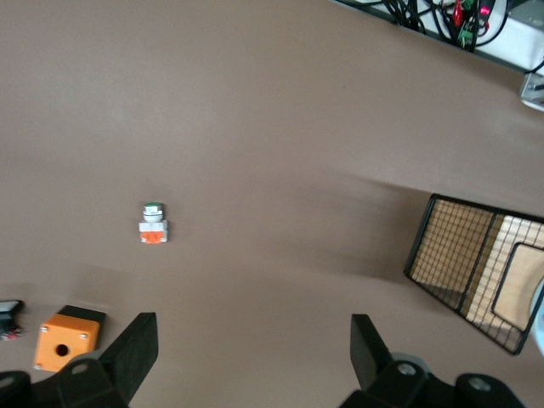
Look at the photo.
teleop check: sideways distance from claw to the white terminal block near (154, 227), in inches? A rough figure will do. 7 to the left
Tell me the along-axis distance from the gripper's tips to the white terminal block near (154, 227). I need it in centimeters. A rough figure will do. 36
